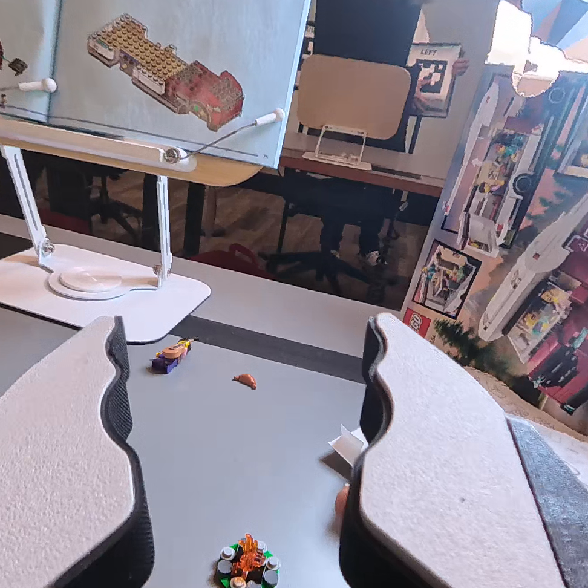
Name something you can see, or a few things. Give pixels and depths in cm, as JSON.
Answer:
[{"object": "little campfire model", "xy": [247, 569], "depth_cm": 22.7}]

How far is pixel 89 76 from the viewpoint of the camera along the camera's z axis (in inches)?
15.25

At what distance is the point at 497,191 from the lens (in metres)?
0.449

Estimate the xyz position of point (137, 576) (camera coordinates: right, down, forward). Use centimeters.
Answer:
(-2.5, 4.4, 6.9)

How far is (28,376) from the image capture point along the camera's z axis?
95 mm

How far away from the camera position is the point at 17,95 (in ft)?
1.265

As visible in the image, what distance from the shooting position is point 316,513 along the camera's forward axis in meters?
0.285

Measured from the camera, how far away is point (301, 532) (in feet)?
0.882

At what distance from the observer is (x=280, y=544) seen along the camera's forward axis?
10.15 inches

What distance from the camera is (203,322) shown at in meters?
0.483
